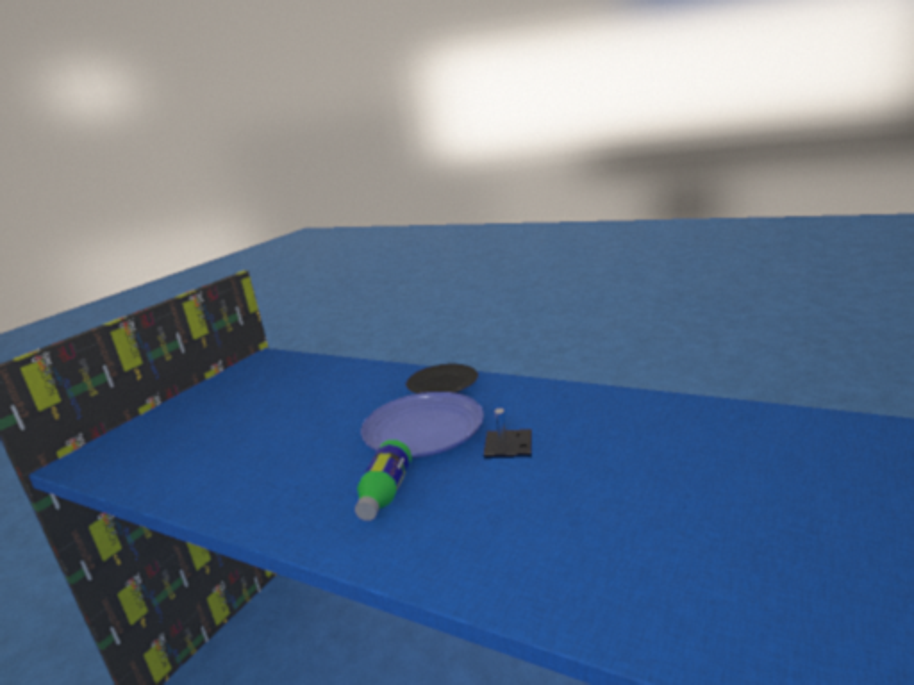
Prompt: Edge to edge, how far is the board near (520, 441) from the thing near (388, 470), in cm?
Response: Approx. 11 cm.

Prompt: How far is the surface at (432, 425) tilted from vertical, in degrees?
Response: Approx. 90°.

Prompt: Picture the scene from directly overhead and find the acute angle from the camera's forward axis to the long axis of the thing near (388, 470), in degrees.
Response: Approx. 14°.

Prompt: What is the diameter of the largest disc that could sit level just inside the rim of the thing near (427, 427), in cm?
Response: Approx. 21 cm.

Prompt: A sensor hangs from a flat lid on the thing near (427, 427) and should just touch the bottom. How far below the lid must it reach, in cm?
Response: Approx. 2 cm.

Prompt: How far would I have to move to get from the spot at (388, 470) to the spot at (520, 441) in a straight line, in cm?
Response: Approx. 23 cm.

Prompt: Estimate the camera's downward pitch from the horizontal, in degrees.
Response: Approx. 22°.

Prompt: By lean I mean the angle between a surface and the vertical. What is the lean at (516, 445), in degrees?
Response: Approx. 86°.

